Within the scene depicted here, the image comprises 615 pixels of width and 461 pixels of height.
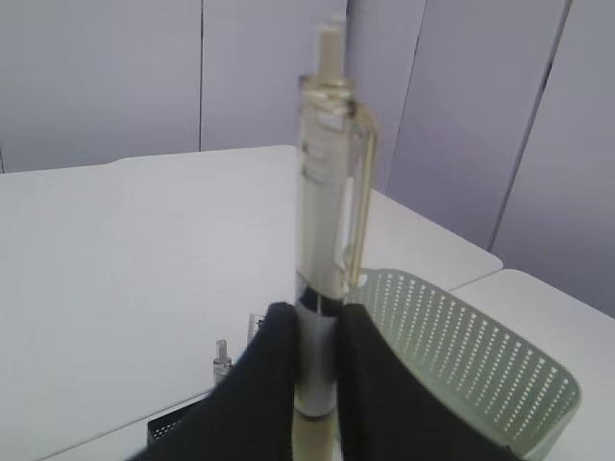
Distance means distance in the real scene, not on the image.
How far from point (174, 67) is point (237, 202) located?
0.401 m

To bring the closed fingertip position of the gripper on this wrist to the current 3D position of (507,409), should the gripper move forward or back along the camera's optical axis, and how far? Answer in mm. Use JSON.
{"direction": "forward", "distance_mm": 300}

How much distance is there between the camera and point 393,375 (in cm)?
8.5

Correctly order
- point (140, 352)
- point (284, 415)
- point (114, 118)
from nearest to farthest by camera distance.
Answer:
point (284, 415) < point (140, 352) < point (114, 118)

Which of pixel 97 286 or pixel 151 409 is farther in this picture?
pixel 97 286

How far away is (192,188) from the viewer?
2.737 feet

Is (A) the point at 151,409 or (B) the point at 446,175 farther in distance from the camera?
(B) the point at 446,175

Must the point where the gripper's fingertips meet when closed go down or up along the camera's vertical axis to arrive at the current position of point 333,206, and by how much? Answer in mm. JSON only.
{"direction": "up", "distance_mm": 33}

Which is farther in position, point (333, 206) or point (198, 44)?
point (198, 44)

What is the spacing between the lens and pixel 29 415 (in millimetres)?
382

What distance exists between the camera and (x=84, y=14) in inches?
35.15

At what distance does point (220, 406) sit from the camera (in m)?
0.075

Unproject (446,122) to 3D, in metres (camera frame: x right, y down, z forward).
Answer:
(0.302, -0.201, 1.034)

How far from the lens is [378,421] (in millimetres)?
71

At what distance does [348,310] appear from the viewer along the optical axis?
4.44 inches

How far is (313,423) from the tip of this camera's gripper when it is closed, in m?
0.021

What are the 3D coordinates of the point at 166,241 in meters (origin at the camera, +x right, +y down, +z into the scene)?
(-0.196, 0.037, 0.660)

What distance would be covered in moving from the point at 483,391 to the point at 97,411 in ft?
1.114

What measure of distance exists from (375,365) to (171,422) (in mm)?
218

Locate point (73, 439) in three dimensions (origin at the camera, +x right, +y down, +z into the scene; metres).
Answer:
(-0.181, 0.173, 0.368)

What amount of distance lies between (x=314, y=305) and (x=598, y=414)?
1.626 feet

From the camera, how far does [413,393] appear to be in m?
0.079

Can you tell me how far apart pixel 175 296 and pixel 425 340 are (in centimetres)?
28.4

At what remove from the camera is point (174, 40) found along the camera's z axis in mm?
1000

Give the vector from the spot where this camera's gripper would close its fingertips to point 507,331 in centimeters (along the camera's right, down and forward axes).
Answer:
(17.4, 7.2, 30.0)

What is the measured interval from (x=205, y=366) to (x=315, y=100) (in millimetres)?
414

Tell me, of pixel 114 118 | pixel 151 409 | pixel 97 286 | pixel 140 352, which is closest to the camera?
pixel 151 409
